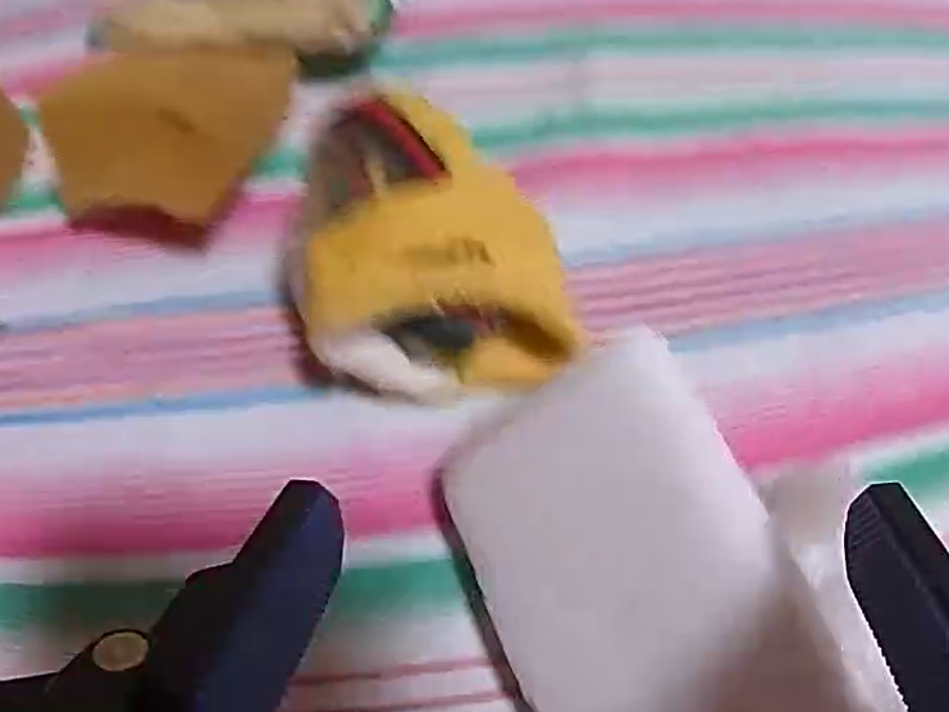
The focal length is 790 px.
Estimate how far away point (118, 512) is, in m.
0.16
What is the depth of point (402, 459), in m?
0.17
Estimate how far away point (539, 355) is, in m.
0.18
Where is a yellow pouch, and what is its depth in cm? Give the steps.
Location: (430, 265)
Endpoints: (363, 94), (461, 396)
Apparent span = sqrt((461 - 363)**2 + (396 - 94)**2) = 318 px
Physical span ~ 7.3 cm
Distance from the camera = focal length * physical span / apparent span = 790 * 7.3 / 318 = 18.1 cm
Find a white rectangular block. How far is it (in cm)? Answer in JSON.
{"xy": [674, 611], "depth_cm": 12.6}
